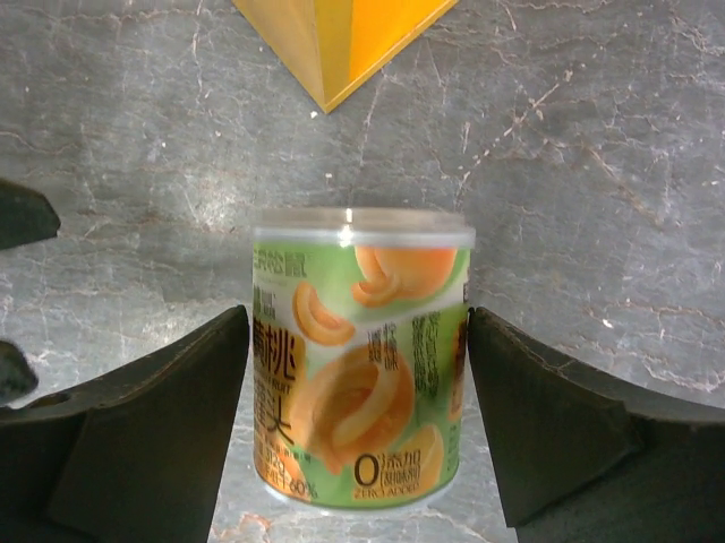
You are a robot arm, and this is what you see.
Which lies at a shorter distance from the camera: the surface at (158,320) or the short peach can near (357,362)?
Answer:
the short peach can near (357,362)
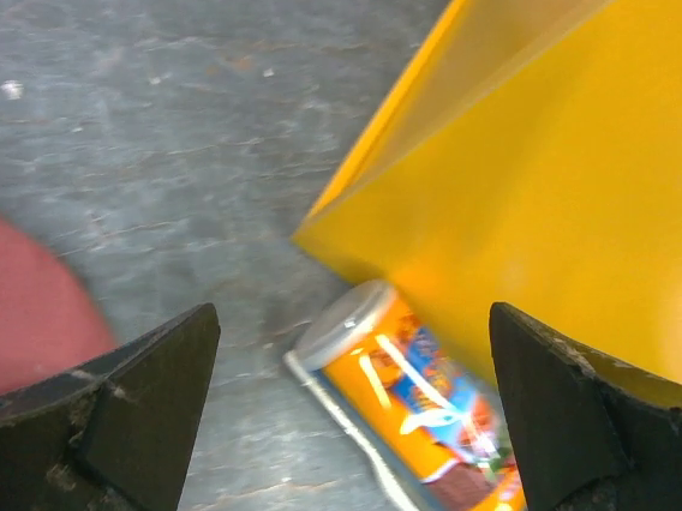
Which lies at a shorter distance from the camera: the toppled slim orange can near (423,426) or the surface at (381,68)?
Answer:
the toppled slim orange can near (423,426)
